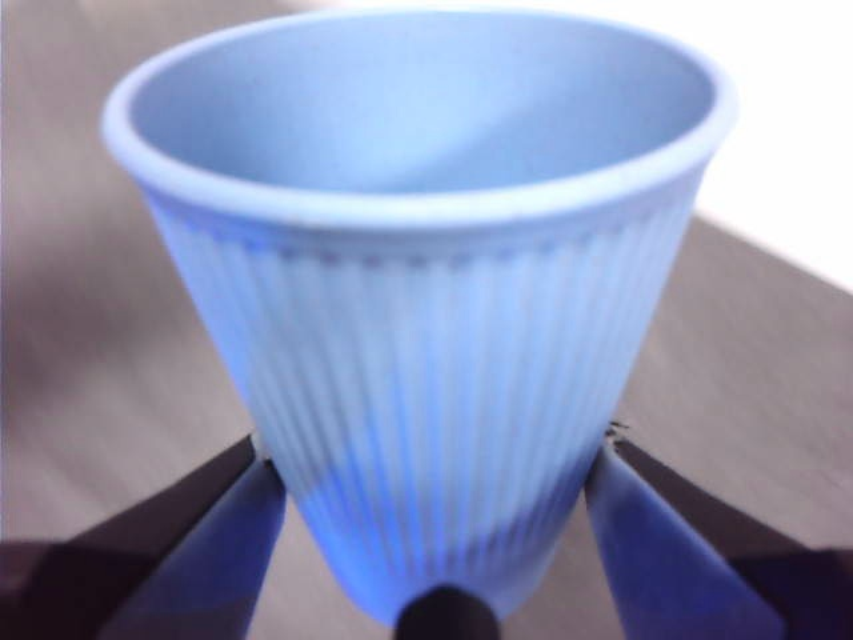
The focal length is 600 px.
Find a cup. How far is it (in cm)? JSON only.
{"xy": [427, 307], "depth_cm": 5.8}
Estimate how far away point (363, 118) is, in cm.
10.9
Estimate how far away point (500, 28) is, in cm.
10.1
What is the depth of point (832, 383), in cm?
55.8
